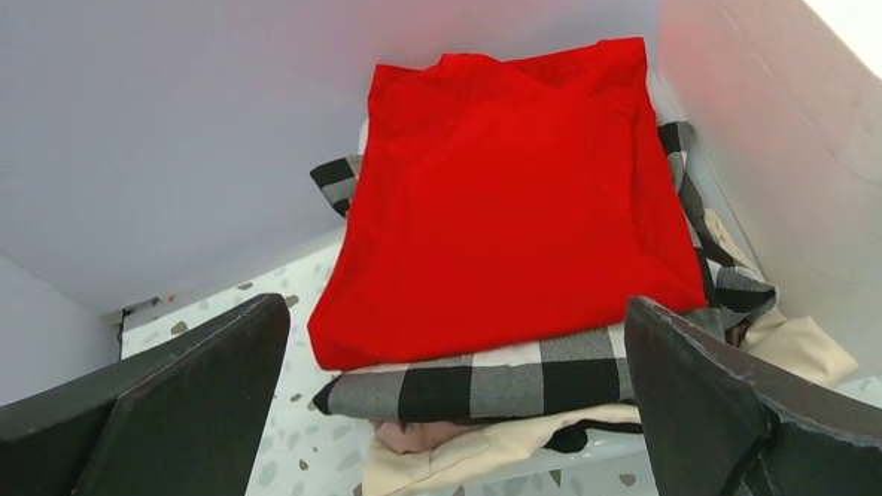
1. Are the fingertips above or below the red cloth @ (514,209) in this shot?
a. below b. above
a. below
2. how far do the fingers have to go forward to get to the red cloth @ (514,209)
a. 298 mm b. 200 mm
b. 200 mm
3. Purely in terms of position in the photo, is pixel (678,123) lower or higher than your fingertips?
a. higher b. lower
a. higher
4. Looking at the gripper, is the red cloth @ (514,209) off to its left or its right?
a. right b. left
a. right
